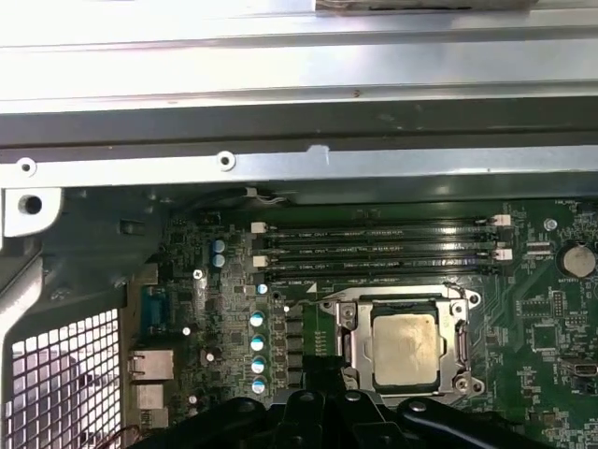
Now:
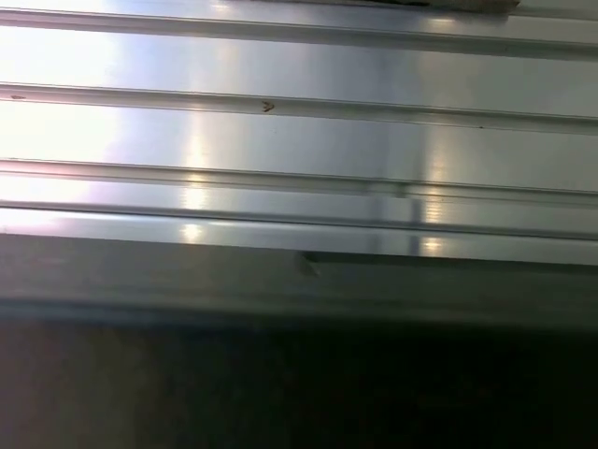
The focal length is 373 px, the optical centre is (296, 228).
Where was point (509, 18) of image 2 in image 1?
[531, 11]
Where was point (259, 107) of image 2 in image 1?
[351, 93]
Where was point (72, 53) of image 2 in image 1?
[219, 66]
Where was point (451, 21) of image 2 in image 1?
[488, 18]
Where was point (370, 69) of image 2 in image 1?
[432, 58]
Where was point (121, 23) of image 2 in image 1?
[251, 41]
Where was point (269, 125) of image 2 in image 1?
hidden
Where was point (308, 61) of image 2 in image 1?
[388, 56]
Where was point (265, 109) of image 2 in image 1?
[356, 95]
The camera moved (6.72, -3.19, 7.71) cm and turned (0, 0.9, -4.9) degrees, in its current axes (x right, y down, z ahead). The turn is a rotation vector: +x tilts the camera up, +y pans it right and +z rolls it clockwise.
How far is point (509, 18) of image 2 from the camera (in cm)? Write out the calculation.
Match in image 1: (531, 11)
Lens distortion: small
With the camera's turn undone = (531, 11) rotated by (0, -0.9, 4.9) degrees = (540, 34)
Disparity in x = 540 - 509 = 31 px
Pixels from centre = 540 - 296 = 244 px
Depth = (focal length * move right - pixels from centre * move ahead) / disparity = (373 * 6.72 - 244 * 7.71) / 31 = (2506.56 - 1881.24) / 31 = 625.32 / 31 = 20.2 cm
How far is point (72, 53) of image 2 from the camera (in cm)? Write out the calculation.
Match in image 1: (219, 66)
Lens distortion: small
With the camera's turn undone = (219, 66) rotated by (0, -0.9, 4.9) degrees = (227, 59)
Disparity in x = 227 - 72 = 155 px
Pixels from centre = 227 - 296 = -69 px
Depth = (focal length * move right - pixels from centre * move ahead) / disparity = (373 * 6.72 - (-69) * 7.71) / 155 = (2506.56 - (-531.99)) / 155 = 3038.55 / 155 = 19.6 cm
